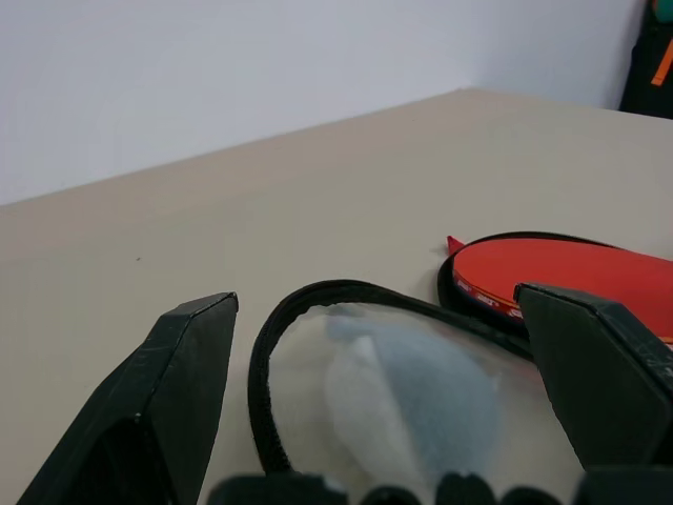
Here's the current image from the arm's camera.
The real-world distance between the spot at pixel (222, 387) and the spot at pixel (621, 357) is approximately 7.5 centimeters.
The z-distance from the camera to the spot at pixel (5, 160) is 51.0 centimeters.
The camera depth at the spot at pixel (222, 387) is 8.9 centimeters.
From the viewpoint of this photo, the spot at pixel (425, 320) is 19.1 centimeters away.
In camera coordinates, the spot at pixel (61, 184) has a depth of 55.4 centimeters.
Between the spot at pixel (148, 337) and the spot at pixel (5, 160), the distance is 59.8 centimeters.
